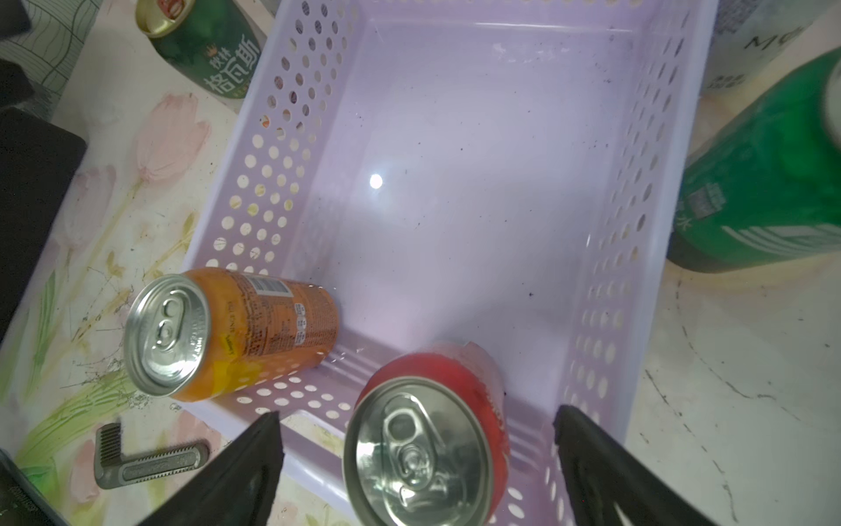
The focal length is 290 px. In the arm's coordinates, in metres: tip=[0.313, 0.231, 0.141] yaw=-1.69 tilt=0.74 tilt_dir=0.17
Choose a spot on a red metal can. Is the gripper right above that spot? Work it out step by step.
Red metal can: at (427, 446)
Going straight down, the gripper lands at: (425, 417)
Offset right in the picture ≈ 0.000 m
Offset up in the picture ≈ -0.009 m
Picture right, in the arm's axes = (cos(yaw), sin(yaw)) = (cos(-1.69), sin(-1.69)) = (-0.119, -0.993)
Picture up, in the arm's axes = (-sin(yaw), cos(yaw)) = (0.993, -0.119)
Move = offset right × picture right + offset up × picture up = 0.000 × (-0.119, -0.993) + (-0.009) × (0.993, -0.119) = (-0.009, 0.001) m
Goal = tip + move = (0.313, 0.231) + (-0.009, 0.001) = (0.304, 0.232) m
Distance to move = √((-0.009)² + 0.001²) = 0.009 m
Lined up (within 0.02 m)? 0.009 < 0.02, so yes
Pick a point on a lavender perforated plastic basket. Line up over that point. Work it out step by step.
Lavender perforated plastic basket: at (454, 159)
Going straight down, the gripper lands at: (425, 417)
Offset right in the picture ≈ -0.001 m
Offset up in the picture ≈ 0.157 m
Picture right, in the arm's axes = (cos(yaw), sin(yaw)) = (cos(-1.69), sin(-1.69)) = (-0.119, -0.993)
Picture up, in the arm's axes = (-sin(yaw), cos(yaw)) = (0.993, -0.119)
Move = offset right × picture right + offset up × picture up = -0.001 × (-0.119, -0.993) + 0.157 × (0.993, -0.119) = (0.156, -0.018) m
Goal = tip + move = (0.313, 0.231) + (0.156, -0.018) = (0.469, 0.213) m
Distance to move = √(0.156² + (-0.018)²) = 0.157 m
Already lined up (within 0.02 m)? 0.157 ≥ 0.02, so no
